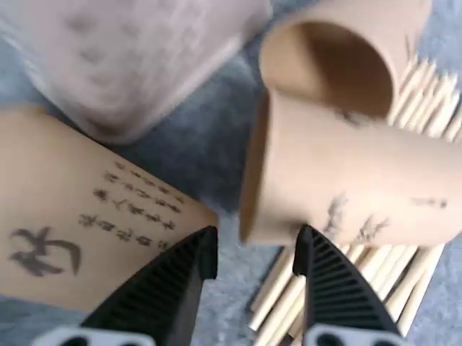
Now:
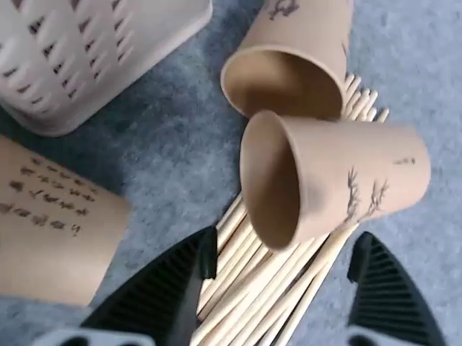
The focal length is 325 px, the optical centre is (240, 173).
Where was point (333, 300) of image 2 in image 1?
[439, 311]
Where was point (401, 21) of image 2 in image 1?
out of view
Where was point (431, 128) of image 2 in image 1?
out of view
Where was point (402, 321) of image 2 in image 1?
on the gripper
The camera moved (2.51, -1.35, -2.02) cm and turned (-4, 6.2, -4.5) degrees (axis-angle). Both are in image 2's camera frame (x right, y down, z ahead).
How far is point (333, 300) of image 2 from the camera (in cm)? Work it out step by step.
Match in image 1: (439, 311)
Lens distortion: small
With the camera's turn undone = (439, 311) rotated by (4, -6.2, 4.5) degrees = (380, 291)
Disparity in x = 380 − 333 = 47 px
Pixels from centre = 380 − 240 = 140 px
Depth = (focal length × move right − pixels from centre × move ahead) ÷ disparity = (325 × 2.51 − 140 × (-2.02)) ÷ 47 = (815.75 − (-282.8)) ÷ 47 = 1098.55 ÷ 47 = 23.4 cm
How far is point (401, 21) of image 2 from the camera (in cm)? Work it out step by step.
Match in image 1: out of view, so can't triangulate
Depth ≈ 27.4 cm
